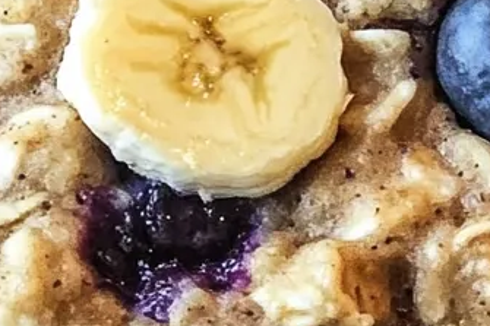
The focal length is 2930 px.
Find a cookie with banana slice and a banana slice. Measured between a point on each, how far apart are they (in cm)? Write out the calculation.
Cookie with banana slice: at (277, 116), depth ~ 23.5 cm
Banana slice: at (205, 67), depth ~ 23.6 cm
Difference across the image ~ 0.7 cm
Depth difference = 23.6 - 23.5 = 0.1 cm
Total distance = sqrt(difference across the image**2 + depth difference**2) = sqrt(0.7**2 + 0.1**2) = 0.7 cm
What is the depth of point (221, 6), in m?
0.238
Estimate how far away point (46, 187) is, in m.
0.237
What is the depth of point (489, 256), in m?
0.233
